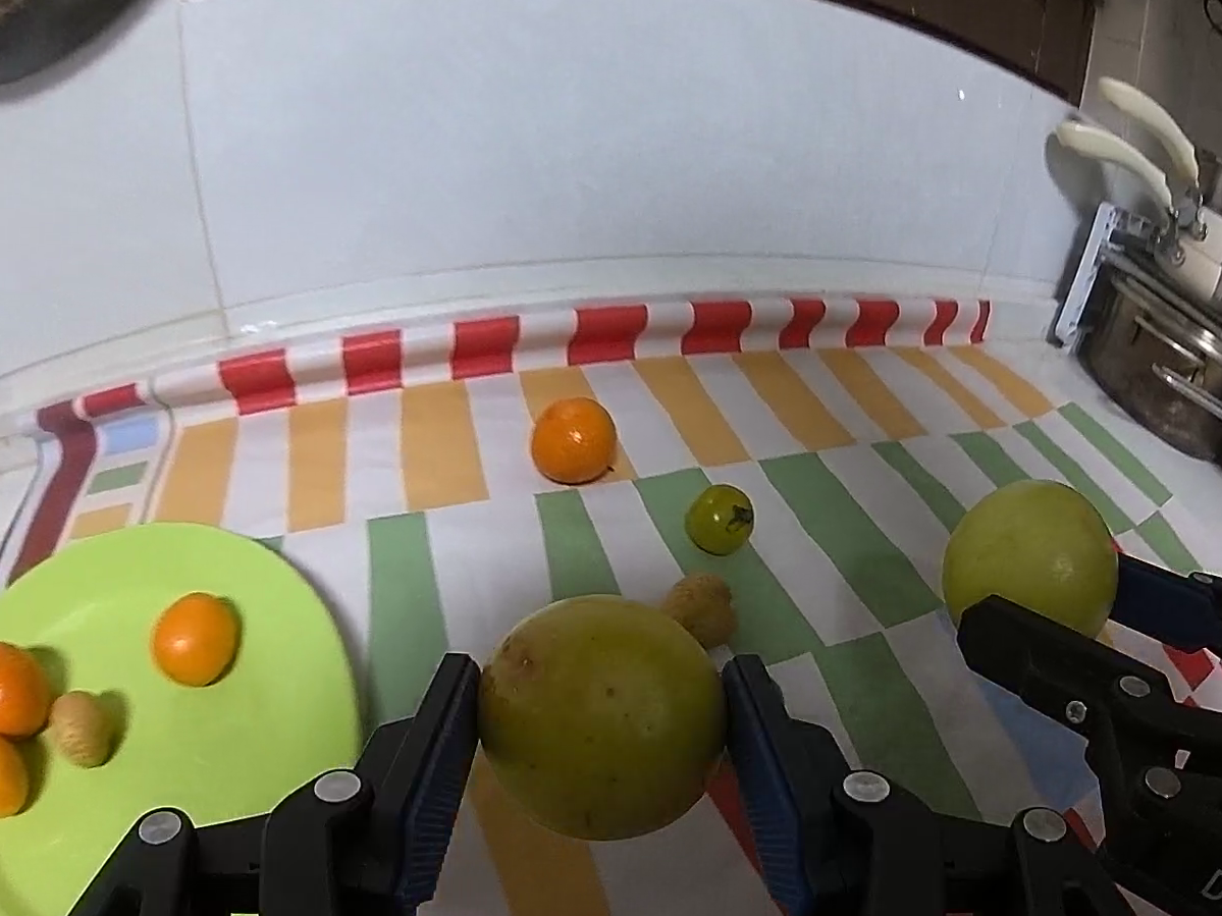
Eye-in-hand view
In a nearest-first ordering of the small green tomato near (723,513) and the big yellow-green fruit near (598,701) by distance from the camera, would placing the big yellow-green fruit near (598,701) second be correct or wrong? Wrong
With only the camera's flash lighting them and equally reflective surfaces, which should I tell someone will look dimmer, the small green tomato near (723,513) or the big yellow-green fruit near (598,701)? The small green tomato
